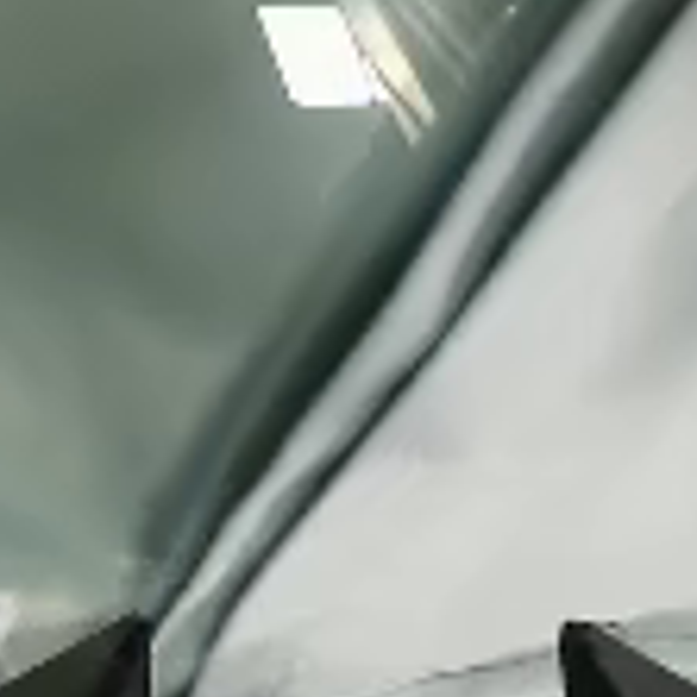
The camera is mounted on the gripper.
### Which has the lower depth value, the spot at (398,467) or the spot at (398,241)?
the spot at (398,241)

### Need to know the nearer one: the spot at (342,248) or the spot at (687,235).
the spot at (342,248)

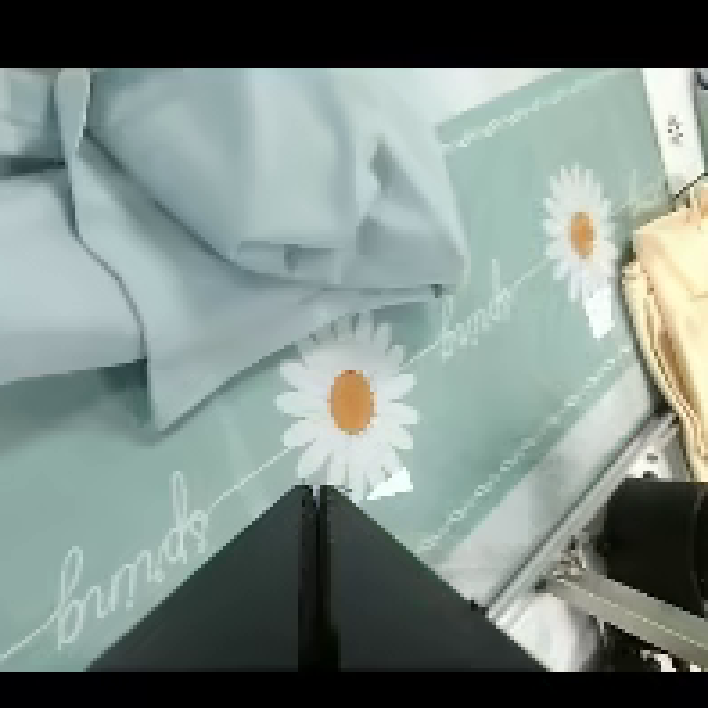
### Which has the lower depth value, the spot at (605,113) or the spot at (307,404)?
the spot at (307,404)

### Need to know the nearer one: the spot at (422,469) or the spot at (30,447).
the spot at (30,447)

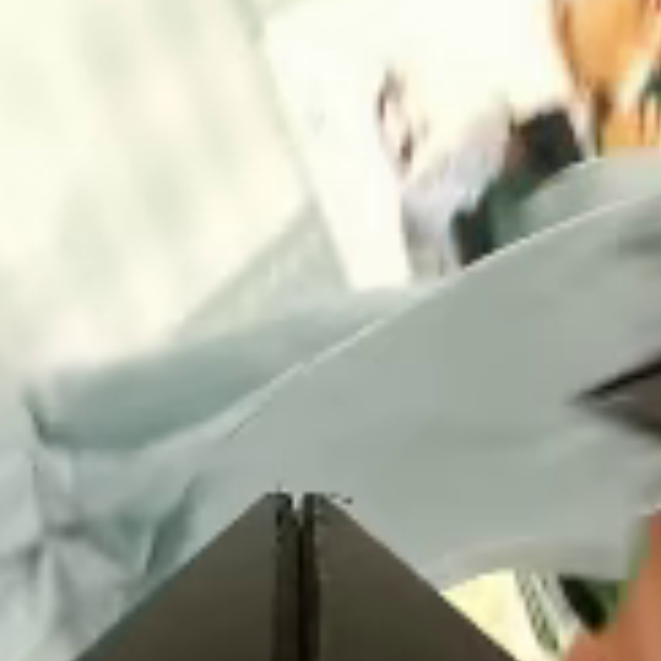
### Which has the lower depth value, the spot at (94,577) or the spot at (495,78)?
the spot at (94,577)

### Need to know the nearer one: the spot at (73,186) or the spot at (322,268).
the spot at (73,186)

